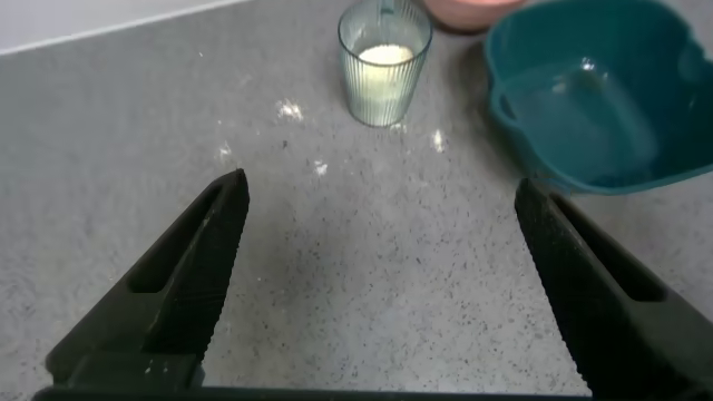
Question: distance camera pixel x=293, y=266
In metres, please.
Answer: I'd say 0.350 metres.

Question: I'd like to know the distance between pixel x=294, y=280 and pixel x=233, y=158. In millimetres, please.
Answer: Estimated: 151 millimetres.

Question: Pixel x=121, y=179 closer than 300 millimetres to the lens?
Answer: No.

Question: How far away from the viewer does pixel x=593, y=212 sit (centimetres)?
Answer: 36.4 centimetres from the camera.

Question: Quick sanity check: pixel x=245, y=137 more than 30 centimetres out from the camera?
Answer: Yes.

